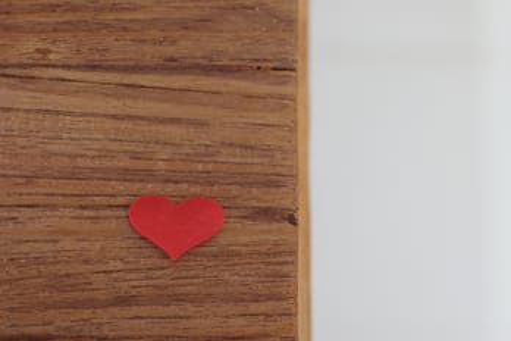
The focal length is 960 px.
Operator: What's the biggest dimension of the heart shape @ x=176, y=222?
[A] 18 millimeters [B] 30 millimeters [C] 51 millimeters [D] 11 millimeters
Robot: [B]
